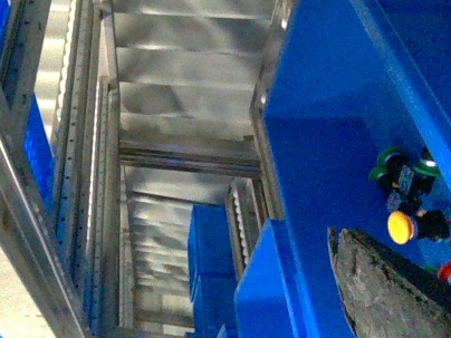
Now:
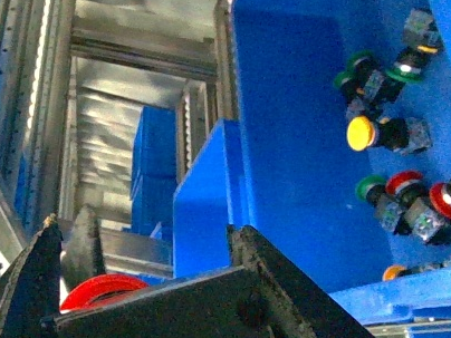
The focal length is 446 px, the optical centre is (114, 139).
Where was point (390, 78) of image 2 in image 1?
[419, 173]
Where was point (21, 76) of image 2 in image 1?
[80, 194]
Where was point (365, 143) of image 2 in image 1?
[406, 237]
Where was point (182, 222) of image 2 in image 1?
[246, 323]
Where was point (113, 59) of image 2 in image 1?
[159, 165]
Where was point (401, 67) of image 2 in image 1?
[426, 163]
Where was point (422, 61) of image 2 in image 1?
hidden
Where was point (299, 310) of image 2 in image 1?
on the gripper
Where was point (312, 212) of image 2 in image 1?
hidden
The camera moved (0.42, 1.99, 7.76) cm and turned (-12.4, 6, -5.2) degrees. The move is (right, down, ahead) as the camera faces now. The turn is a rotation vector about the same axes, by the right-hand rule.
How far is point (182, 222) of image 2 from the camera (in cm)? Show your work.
Same point in image 1: (246, 323)
Lens distortion: small
Without the rotation = (246, 323) rotated by (12.4, -6, 5.2) degrees = (178, 223)
Shift in x = 178 − 182 = -4 px, too small to triangulate
Depth ≈ 98.8 cm
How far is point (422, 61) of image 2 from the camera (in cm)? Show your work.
Same point in image 1: hidden, so can't triangulate
Depth ≈ 47.1 cm
